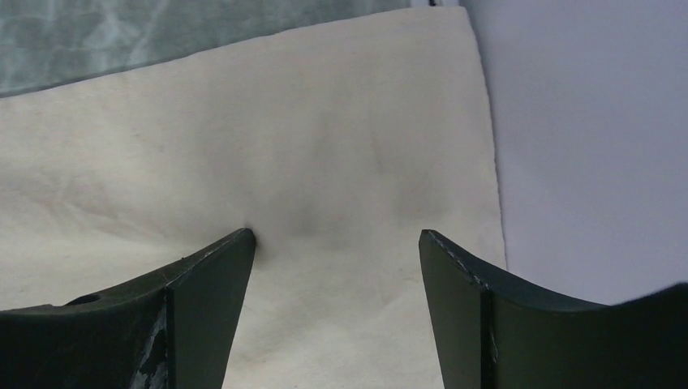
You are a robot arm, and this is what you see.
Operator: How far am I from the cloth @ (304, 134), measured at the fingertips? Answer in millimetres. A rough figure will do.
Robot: Around 48 millimetres
